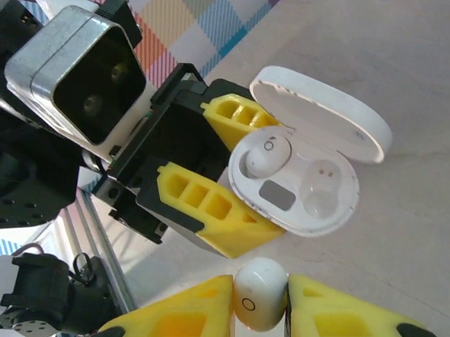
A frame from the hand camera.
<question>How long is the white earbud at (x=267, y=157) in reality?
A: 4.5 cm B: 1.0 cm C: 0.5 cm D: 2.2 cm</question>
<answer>D: 2.2 cm</answer>
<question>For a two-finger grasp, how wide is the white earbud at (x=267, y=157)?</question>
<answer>1.5 cm</answer>
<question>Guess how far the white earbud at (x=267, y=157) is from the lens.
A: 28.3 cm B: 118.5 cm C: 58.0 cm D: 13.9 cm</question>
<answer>D: 13.9 cm</answer>
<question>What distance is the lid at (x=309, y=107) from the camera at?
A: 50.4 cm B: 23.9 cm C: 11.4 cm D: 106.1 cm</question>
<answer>C: 11.4 cm</answer>
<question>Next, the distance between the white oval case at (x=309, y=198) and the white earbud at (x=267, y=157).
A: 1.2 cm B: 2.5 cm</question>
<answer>B: 2.5 cm</answer>
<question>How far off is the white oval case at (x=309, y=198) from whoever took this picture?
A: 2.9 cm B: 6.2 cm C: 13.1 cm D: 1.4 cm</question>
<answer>C: 13.1 cm</answer>
